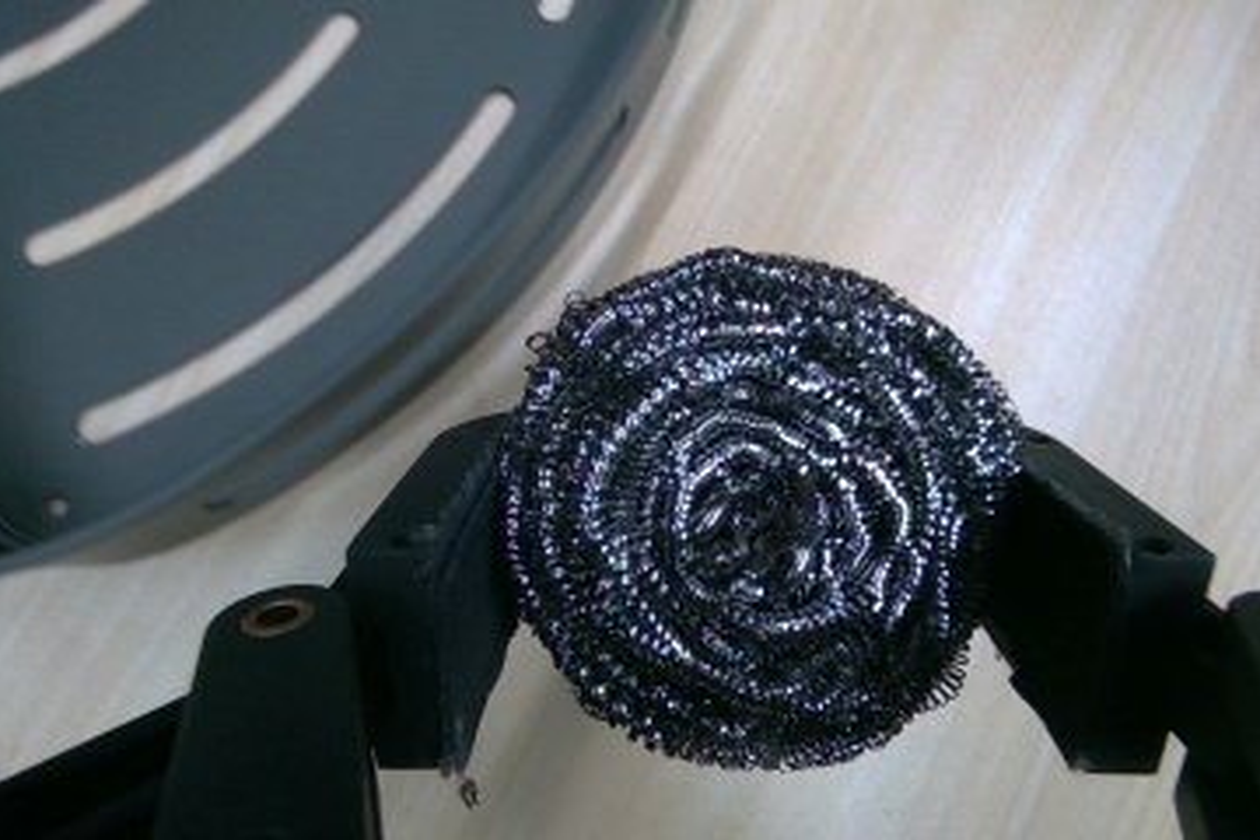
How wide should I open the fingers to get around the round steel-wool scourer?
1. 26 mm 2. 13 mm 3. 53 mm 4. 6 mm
3
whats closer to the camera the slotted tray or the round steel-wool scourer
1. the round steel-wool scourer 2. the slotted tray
1
